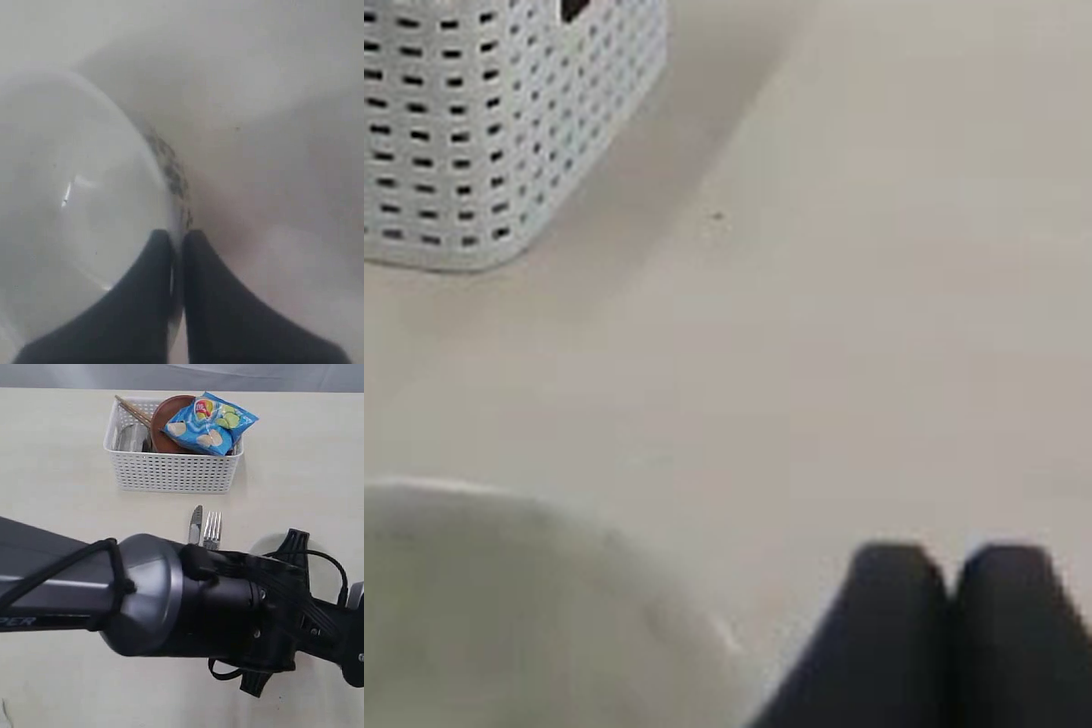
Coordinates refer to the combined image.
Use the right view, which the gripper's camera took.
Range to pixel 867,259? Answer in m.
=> Close to 0.460m.
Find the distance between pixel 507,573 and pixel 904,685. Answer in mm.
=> Looks like 232mm.
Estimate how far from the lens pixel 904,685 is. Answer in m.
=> I'd say 0.098m.
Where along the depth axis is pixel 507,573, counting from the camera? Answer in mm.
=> Pixel 507,573 sits about 325mm away.
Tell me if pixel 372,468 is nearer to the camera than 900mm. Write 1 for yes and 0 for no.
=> 1
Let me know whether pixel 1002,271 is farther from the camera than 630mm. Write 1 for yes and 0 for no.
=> 0
